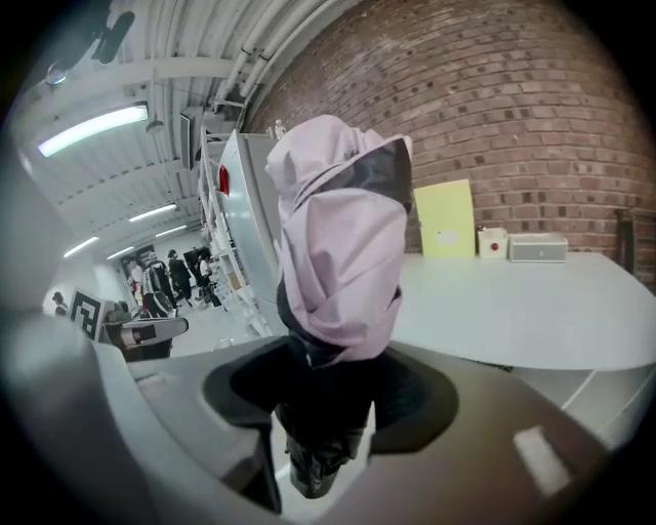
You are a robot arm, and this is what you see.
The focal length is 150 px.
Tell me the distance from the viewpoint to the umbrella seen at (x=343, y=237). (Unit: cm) That's 6.1 cm.
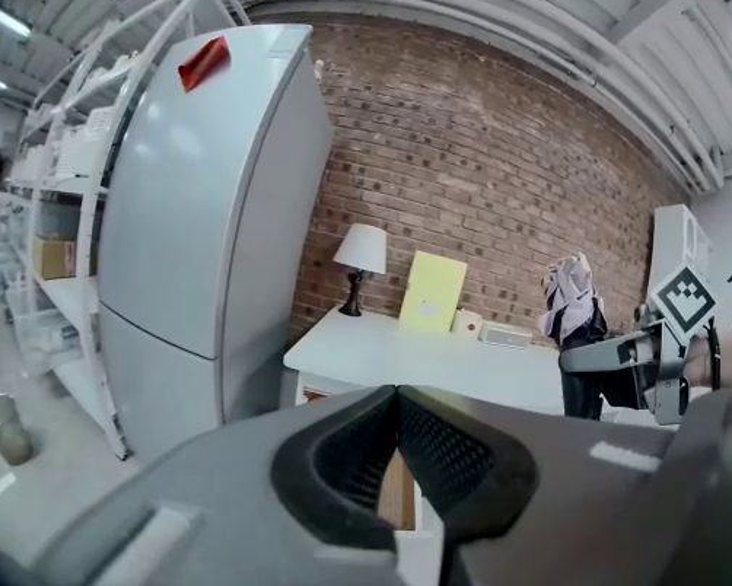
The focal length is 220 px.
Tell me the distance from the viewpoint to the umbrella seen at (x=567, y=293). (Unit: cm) That's 20.5 cm.
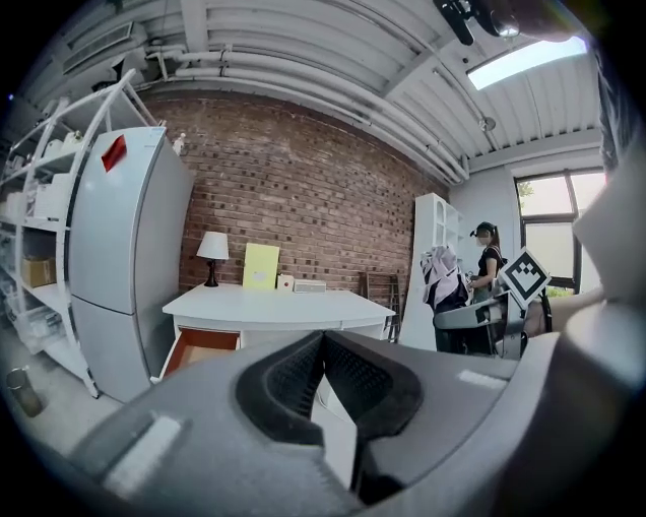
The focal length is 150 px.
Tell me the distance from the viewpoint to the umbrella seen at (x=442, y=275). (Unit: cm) That's 22.5 cm.
